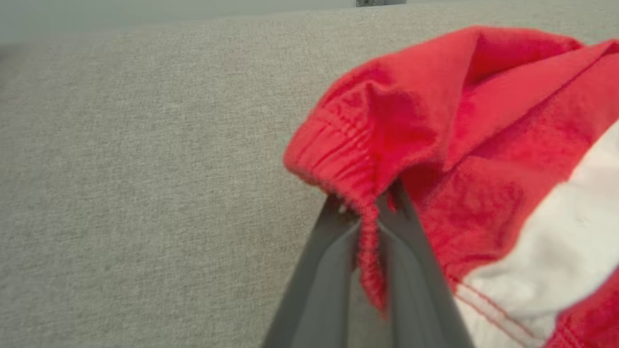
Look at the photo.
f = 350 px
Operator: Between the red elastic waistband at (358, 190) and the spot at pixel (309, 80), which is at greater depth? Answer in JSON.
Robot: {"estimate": "spot at pixel (309, 80)"}
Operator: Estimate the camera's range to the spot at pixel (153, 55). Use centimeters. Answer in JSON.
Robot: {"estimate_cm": 26.1}
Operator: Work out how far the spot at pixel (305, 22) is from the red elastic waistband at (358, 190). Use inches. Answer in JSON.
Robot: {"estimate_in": 9.8}
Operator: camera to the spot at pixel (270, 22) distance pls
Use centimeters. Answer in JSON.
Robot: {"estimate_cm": 29.4}
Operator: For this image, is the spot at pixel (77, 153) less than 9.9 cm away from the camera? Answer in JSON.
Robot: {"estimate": false}
